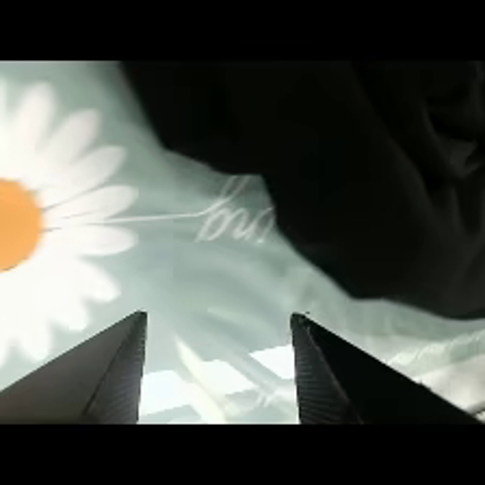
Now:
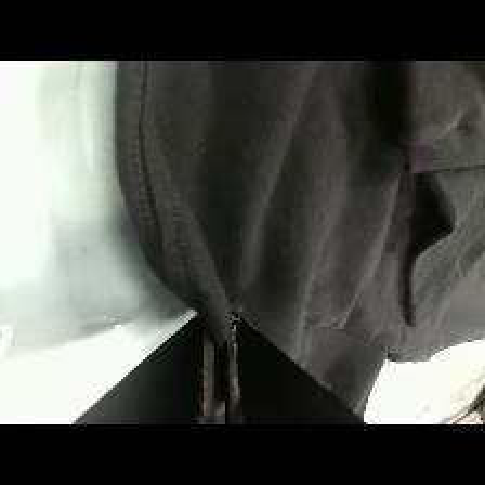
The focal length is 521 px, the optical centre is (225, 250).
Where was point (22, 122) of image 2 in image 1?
out of view
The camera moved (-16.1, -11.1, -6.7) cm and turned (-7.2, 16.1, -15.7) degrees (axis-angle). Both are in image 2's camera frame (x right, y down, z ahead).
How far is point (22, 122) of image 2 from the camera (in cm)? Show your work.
Match in image 1: out of view, so can't triangulate
Depth ~ 10.8 cm
